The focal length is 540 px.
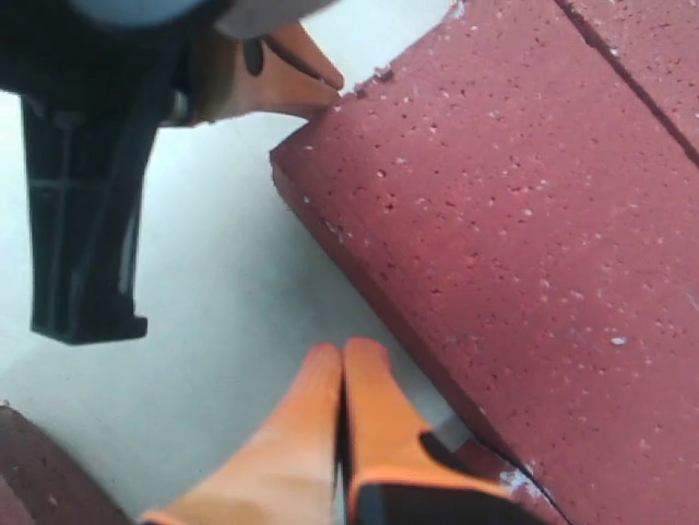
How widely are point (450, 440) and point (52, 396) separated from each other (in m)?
0.153

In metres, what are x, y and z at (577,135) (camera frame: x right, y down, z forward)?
(0.080, -0.037, 0.190)

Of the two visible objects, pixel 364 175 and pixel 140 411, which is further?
pixel 140 411

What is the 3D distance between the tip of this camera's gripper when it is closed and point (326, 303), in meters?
0.099

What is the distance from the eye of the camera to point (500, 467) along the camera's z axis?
0.574ft

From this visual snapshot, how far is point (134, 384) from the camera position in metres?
0.207

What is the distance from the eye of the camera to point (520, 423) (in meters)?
0.173

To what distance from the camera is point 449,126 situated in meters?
0.186

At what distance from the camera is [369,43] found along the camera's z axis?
0.786ft

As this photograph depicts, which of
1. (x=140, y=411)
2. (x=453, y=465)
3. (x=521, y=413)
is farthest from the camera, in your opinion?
(x=140, y=411)

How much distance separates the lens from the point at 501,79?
7.51 inches

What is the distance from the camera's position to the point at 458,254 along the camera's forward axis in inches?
7.06

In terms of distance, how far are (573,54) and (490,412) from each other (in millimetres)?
128

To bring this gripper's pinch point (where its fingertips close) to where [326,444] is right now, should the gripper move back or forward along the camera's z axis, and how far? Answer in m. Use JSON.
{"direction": "back", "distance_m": 0.043}

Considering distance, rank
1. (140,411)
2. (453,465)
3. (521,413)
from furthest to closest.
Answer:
(140,411)
(521,413)
(453,465)

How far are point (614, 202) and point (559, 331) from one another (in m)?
0.049

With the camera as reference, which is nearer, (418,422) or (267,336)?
(418,422)

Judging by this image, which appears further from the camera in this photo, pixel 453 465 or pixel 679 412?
pixel 679 412

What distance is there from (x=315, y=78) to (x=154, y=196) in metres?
0.090

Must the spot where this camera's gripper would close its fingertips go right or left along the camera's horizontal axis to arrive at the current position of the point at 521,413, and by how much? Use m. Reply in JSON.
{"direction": "right", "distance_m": 0.056}

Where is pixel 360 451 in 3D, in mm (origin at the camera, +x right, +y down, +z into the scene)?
(2, 29, 76)

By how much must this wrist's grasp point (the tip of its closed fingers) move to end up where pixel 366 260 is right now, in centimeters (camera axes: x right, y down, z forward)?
(0.7, -2.5, 5.6)

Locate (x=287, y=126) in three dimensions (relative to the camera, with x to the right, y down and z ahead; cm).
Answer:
(-2.6, -4.8, 23.0)

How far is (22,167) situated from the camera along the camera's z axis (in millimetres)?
215

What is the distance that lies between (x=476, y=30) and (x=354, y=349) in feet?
0.444

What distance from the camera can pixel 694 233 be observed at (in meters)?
0.188

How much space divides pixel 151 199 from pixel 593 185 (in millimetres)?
167
